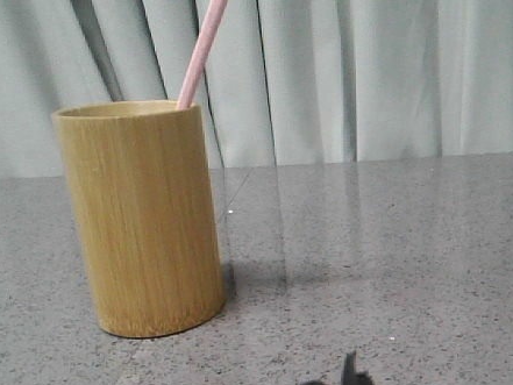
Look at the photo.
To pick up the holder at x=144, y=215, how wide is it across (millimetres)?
76
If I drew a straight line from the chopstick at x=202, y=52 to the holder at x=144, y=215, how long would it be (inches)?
3.7
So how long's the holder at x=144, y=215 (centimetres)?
14.9
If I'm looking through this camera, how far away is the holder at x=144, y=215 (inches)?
12.5
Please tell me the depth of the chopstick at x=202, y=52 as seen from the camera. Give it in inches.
12.3
